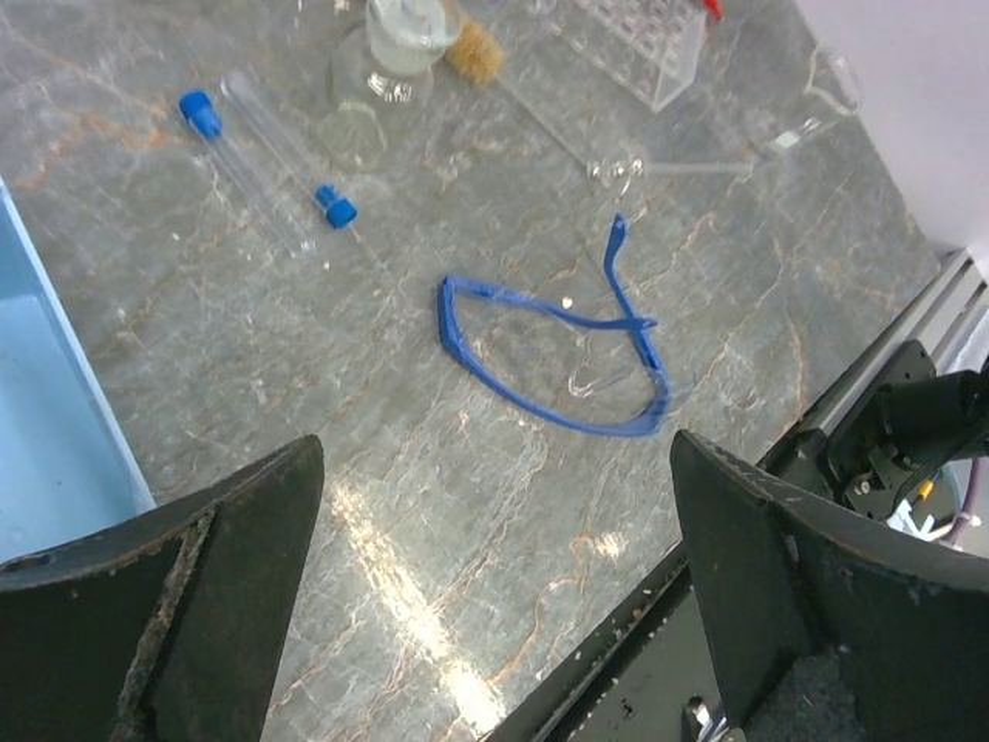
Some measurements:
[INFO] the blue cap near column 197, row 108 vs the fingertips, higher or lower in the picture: higher
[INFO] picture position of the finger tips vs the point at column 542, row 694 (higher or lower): higher
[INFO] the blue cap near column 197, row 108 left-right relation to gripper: left
